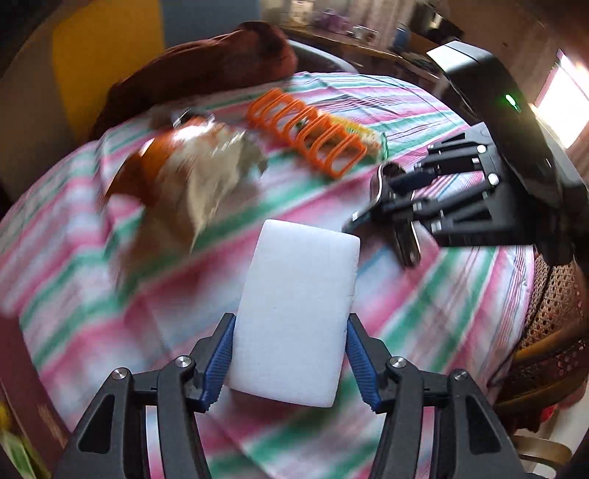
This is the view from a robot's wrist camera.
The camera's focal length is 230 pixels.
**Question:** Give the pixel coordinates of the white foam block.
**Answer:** <298, 313>

